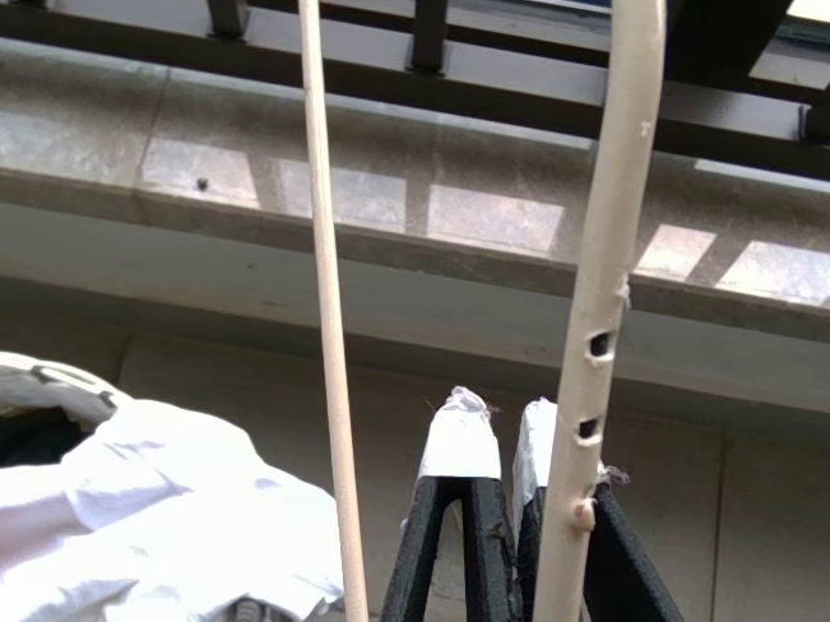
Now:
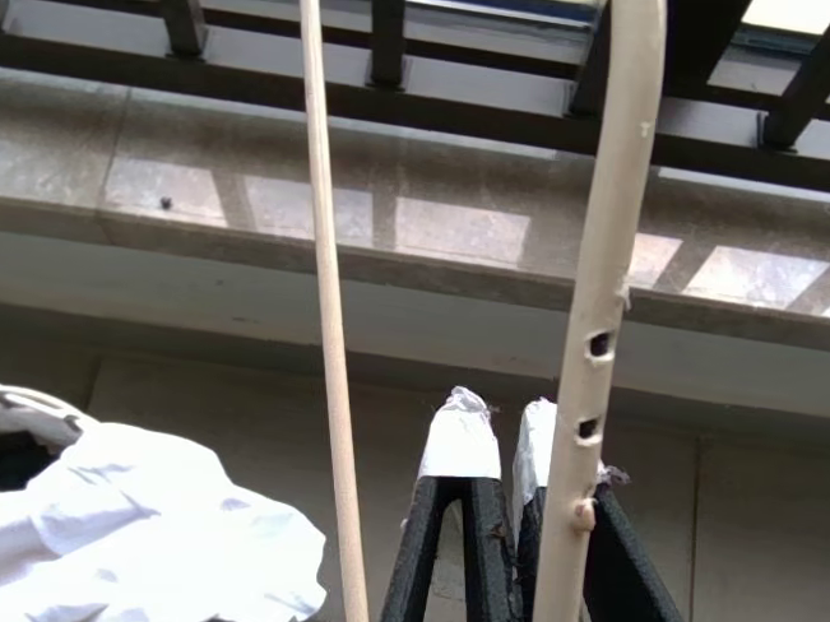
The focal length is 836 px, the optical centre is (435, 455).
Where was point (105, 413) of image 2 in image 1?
[137, 391]
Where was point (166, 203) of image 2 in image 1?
[202, 184]
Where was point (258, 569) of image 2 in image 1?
[287, 548]
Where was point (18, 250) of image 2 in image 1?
[53, 228]
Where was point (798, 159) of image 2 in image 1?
out of view
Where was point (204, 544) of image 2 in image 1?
[236, 523]
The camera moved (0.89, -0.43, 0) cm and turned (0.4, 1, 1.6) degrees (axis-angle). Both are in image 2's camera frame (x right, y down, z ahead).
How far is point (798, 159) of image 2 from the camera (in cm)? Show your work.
Same point in image 1: out of view, so can't triangulate
Estimated depth ≈ 51.1 cm
